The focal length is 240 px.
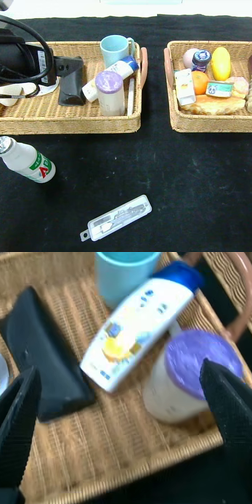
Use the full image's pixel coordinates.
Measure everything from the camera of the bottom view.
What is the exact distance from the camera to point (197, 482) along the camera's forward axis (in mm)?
281

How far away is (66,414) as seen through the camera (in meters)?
0.281

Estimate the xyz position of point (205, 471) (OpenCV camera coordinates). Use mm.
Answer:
(93, 110, 286)

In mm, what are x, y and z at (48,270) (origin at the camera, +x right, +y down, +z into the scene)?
(-110, -153, 322)

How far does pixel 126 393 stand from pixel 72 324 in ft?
0.418

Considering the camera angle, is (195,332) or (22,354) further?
(22,354)

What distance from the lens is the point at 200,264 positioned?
0.386 meters

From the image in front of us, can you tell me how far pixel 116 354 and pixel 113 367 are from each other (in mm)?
14

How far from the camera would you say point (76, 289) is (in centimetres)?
35.1

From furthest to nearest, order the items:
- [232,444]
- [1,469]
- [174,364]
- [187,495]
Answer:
1. [187,495]
2. [174,364]
3. [232,444]
4. [1,469]

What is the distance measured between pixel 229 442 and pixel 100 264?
22.3 centimetres

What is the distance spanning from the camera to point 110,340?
0.820 feet

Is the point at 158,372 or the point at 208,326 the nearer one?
the point at 158,372

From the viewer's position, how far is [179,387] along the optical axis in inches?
7.77

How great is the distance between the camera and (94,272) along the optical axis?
357 mm

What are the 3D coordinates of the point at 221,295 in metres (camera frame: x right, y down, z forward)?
(0.143, -0.123, 0.369)

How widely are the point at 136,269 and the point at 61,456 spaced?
22.4cm

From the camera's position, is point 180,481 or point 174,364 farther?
point 180,481

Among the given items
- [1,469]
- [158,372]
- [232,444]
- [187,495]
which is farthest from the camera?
[187,495]

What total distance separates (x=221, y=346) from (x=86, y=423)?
0.175m

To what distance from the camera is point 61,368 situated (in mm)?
270

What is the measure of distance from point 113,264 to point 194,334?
0.364 ft

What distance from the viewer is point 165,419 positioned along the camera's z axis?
0.277 m
